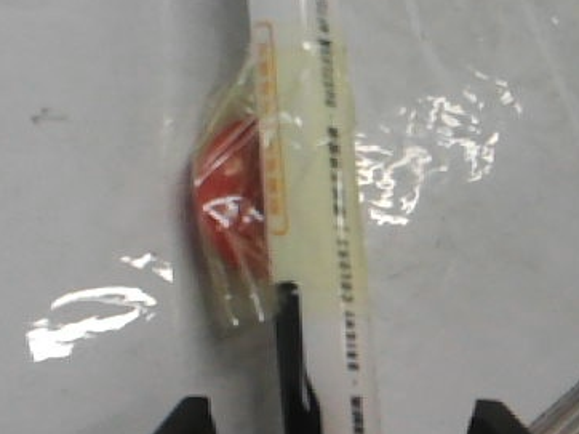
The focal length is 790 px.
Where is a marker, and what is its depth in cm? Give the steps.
Location: (301, 88)
Edge pixels: (271, 263), (362, 256)
Size in the image = sqrt((362 - 271)^2 + (263 - 256)^2) = 91 px
Physical size ≈ 1.4 cm
Distance from the camera = focal length * physical size / size in the image = 790 * 1.4 / 91 = 12.2 cm
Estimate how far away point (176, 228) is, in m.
0.135
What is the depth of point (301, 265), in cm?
11.9
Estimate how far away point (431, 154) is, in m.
0.171
